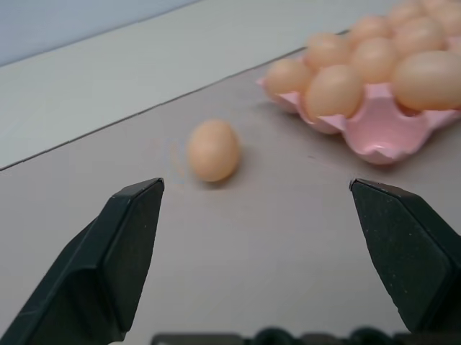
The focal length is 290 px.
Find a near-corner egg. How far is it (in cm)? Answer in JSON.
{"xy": [335, 93], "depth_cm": 19.1}
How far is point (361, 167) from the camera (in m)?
0.190
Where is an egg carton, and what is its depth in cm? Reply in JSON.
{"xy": [383, 136], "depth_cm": 18.5}
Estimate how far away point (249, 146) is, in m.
0.226
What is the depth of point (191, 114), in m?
0.277
